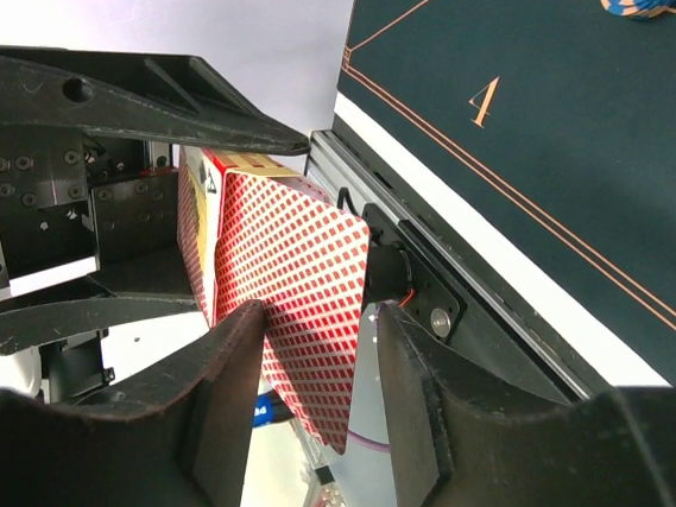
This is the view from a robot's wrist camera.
From the point at <250, 0> to the red-backed card at <298, 264> it is 55.0 cm.
For the point at <311, 385> versus the point at <352, 106>, the deeper object is the point at <352, 106>.
The distance from the camera to the red-backed card at <298, 264> comes out to 13.1 cm.
The estimated depth of the point at <436, 270> from the camera is 49.5 cm.
The point at <555, 196> lies at roughly 36.0 cm from the camera.
Checking the point at <625, 12> against the point at <250, 0>, the one with less depth is the point at <625, 12>.
